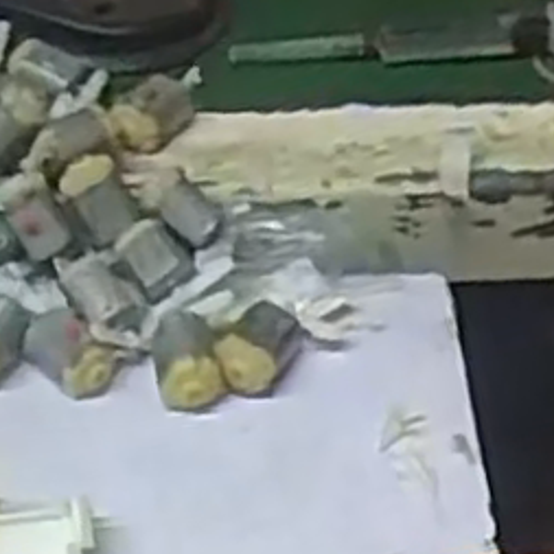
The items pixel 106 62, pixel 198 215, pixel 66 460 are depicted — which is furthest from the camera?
pixel 106 62

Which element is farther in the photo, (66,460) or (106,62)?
(106,62)

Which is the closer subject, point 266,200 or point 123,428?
point 123,428

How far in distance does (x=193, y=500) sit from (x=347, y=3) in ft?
0.823

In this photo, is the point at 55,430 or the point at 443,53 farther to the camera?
the point at 443,53

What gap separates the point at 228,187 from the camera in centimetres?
45.9

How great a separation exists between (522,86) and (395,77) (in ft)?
0.164

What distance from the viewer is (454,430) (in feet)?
1.322

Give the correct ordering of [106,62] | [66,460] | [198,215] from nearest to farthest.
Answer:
[66,460], [198,215], [106,62]

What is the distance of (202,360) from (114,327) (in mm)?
35

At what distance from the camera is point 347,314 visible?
1.422 ft

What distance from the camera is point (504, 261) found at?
0.489m

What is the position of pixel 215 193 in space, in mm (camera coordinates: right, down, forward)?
(-21, -28, 459)

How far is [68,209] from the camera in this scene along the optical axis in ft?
1.431

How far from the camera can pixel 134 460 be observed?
39.0 centimetres

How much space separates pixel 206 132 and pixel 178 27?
0.070 meters

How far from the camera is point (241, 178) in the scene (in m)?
0.461

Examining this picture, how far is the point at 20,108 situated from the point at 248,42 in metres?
0.110

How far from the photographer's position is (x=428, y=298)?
1.457 feet

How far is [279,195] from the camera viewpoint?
0.460 meters

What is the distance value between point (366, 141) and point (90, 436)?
0.149 meters

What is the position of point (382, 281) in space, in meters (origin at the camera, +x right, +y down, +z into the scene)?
(0.034, 0.002, 0.448)

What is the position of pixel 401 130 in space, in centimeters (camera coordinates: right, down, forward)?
(4.3, -5.1, 48.1)
